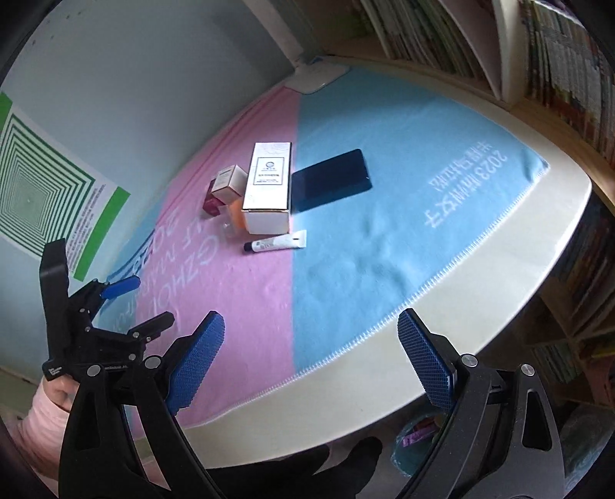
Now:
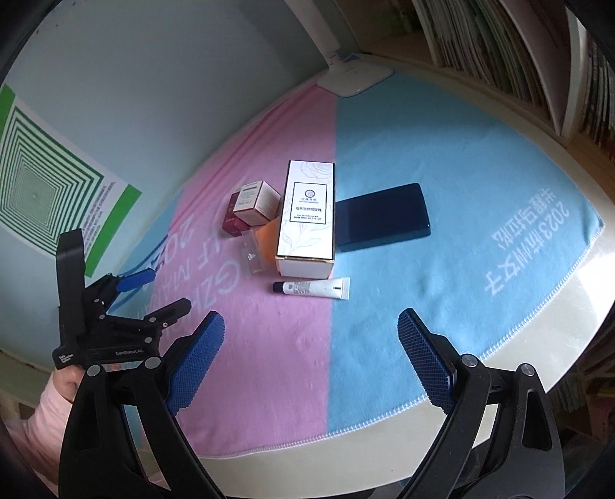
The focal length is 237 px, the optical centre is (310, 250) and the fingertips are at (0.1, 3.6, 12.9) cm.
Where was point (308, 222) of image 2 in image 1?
[268, 184]
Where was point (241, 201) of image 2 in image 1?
[217, 182]
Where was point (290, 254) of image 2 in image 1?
[253, 207]
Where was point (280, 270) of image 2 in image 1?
[248, 228]
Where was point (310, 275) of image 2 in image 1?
[273, 230]
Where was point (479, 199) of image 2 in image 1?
[416, 157]
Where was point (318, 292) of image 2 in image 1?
[281, 244]
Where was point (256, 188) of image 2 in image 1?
[230, 171]
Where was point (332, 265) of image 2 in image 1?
[288, 215]
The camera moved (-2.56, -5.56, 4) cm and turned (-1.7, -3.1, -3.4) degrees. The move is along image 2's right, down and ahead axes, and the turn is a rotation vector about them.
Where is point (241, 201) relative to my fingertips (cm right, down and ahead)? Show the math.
In image 1: (217, 182)
Lens distortion: too large to triangulate
Depth ≈ 29.0 cm
Right of the camera ≈ -8.9 cm
Down from the camera ≈ -6.4 cm
Offset = (right, down, depth) − fingertips = (-8.9, -6.4, 29.0) − (0.1, 3.6, 12.9) = (-9.0, -10.0, 16.1) cm
Would closing now pinch that exact spot? no
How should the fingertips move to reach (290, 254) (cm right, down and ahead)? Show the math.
In image 1: (253, 207)
Lens distortion: small
Without the rotation = (253, 207) rotated by (1.7, 3.1, 3.4) degrees = (269, 197)
Disparity in y = 197 − 254 = -57 px
Pixels from centre = 197 − 250 = -53 px
Depth = (focal length × move down − pixels from centre × move ahead) ÷ disparity = (237 × (-5.56) − (-53) × 4) ÷ (-57) = (-1317.72 − (-212)) ÷ (-57) = -1105.72 ÷ (-57) = 19.4 cm
Right of the camera = (x − centre x) × depth ÷ focal length = (290 − 310) × 19.4 ÷ 237 = -1.6 cm
Down from the camera = (y − centre y) × depth ÷ focal length = (254 − 250) × 19.4 ÷ 237 = 0.3 cm
Offset = (right, down, depth) − fingertips = (-1.6, 0.3, 19.4) − (0.1, 3.6, 12.9) = (-1.7, -3.3, 6.5) cm
Would closing now pinch that exact spot? no
